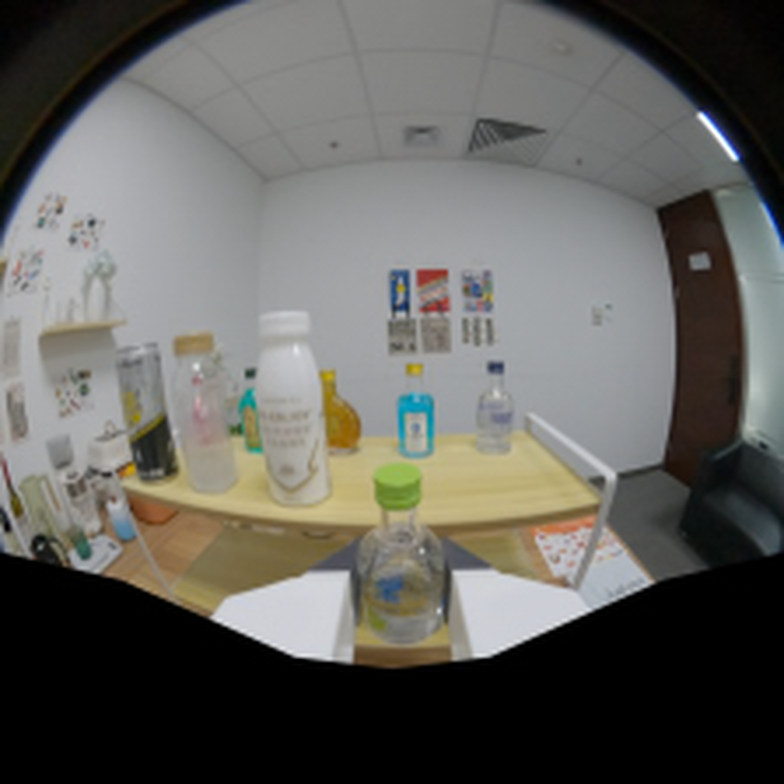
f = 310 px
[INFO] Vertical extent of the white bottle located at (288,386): 14.3 centimetres
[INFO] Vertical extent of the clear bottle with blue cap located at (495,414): 9.2 centimetres
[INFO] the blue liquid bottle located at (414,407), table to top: 9.1 centimetres
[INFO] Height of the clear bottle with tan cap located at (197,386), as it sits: 13.6 centimetres
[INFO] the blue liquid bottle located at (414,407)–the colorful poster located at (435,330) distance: 174.1 centimetres
